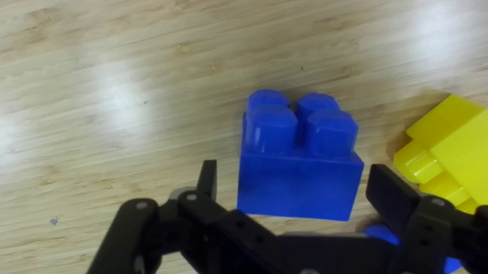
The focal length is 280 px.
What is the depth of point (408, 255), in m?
0.08
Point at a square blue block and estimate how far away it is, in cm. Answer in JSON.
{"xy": [299, 187], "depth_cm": 14.6}
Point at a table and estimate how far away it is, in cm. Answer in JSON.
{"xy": [114, 50], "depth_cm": 18.0}
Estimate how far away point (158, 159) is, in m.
0.21
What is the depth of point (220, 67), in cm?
18.3
